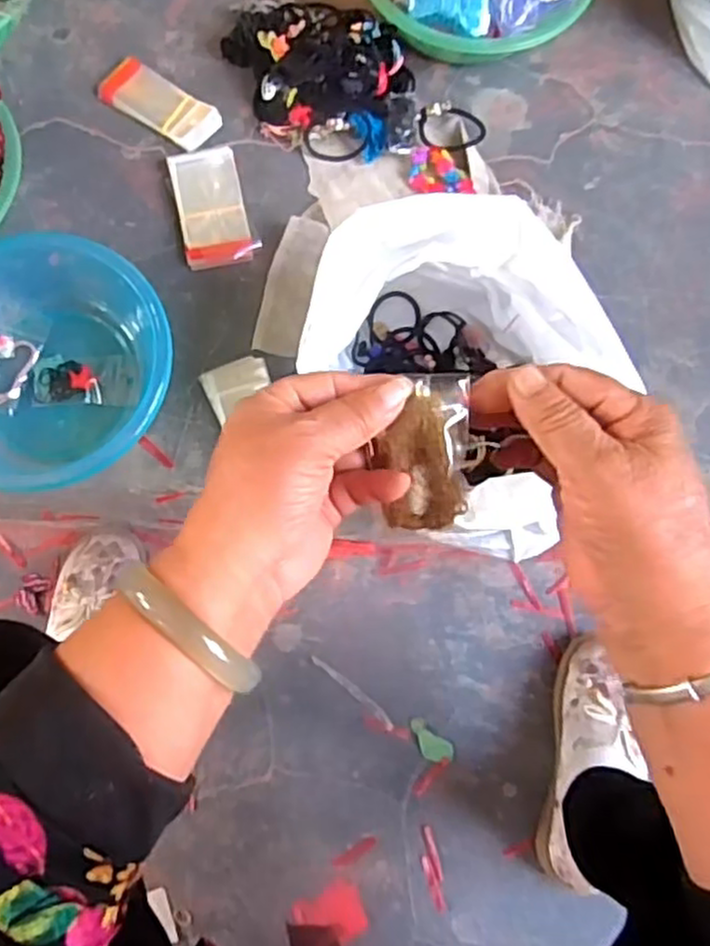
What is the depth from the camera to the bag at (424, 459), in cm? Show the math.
Edges: (423, 375), (417, 531)
Actual span parallel to the image plane ≈ 7.2 cm
Apparent span = √((423 − 417)² + (531 − 375)²) = 156 px
Focal length ≈ 720 px
Distance from the camera = focal length × actual span ÷ apparent span = 720 × 7.2 ÷ 156 = 33.2 cm
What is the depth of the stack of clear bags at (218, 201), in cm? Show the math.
Edges: (202, 150), (226, 266)
Actual span parallel to the image plane ≈ 11.7 cm
Apparent span = √((226 − 202)² + (266 − 150)²) = 118 px
Distance from the camera = focal length × actual span ÷ apparent span = 720 × 11.7 ÷ 118 = 71.4 cm
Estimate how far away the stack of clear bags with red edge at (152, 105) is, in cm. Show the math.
Edges: (107, 74), (211, 138)
Actual span parallel to the image plane ≈ 12.6 cm
Apparent span = √((211 − 107)² + (138 − 74)²) = 122 px
Distance from the camera = focal length × actual span ÷ apparent span = 720 × 12.6 ÷ 122 = 74.4 cm
